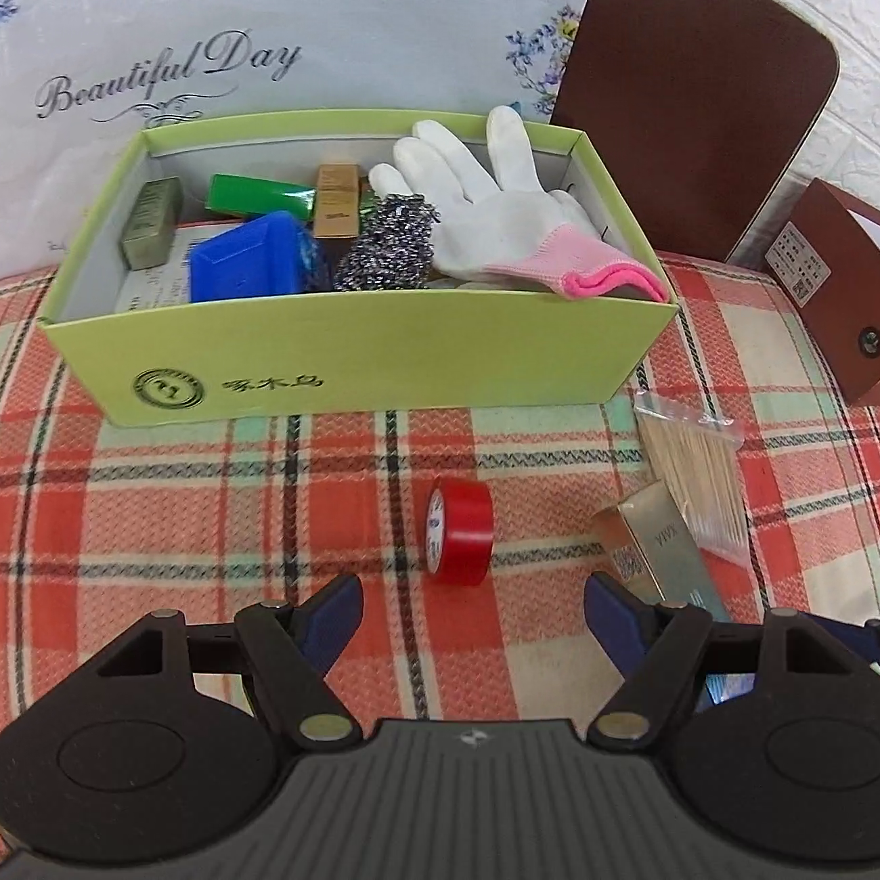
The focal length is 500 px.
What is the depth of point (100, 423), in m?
0.214
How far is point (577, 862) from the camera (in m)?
0.038
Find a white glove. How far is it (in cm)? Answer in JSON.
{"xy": [508, 227], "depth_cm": 23.4}
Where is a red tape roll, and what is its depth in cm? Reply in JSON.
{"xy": [459, 506], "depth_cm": 19.3}
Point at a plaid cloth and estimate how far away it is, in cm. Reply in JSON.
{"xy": [75, 524], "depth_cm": 19.0}
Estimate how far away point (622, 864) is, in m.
0.037
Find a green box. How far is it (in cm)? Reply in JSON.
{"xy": [361, 349], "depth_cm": 20.0}
